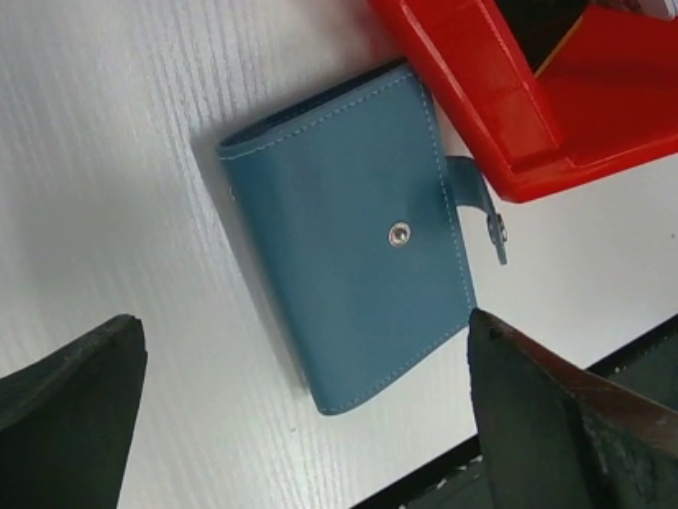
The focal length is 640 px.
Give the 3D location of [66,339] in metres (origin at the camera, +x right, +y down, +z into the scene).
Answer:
(-0.080, 0.025, 0.184)

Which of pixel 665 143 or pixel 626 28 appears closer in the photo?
pixel 665 143

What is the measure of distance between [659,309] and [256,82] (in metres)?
0.272

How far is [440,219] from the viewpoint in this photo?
0.230 meters

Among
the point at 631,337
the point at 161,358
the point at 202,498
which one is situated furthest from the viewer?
the point at 631,337

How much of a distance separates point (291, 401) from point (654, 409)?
0.160 meters

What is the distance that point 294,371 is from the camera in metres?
0.234

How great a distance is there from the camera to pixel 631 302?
344 mm

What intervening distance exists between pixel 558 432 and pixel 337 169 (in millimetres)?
121

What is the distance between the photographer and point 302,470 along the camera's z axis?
24.8cm

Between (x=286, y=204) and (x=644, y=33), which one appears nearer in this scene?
(x=286, y=204)

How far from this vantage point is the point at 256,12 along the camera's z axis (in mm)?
190

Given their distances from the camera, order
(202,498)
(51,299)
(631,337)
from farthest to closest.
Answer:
(631,337) → (202,498) → (51,299)

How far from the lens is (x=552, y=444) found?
0.098m

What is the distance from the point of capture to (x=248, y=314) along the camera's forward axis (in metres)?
0.216

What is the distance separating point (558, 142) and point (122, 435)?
0.527 ft

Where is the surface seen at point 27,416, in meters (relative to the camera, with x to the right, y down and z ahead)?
(-0.043, 0.022, 0.085)

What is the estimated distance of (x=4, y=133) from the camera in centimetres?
16.1

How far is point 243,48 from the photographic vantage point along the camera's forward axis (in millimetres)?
191

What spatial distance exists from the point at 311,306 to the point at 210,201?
0.047 metres

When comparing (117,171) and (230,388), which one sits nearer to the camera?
(117,171)

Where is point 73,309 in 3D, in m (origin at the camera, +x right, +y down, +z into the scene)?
(-0.078, 0.016, 0.183)

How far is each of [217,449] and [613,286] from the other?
21.7 cm
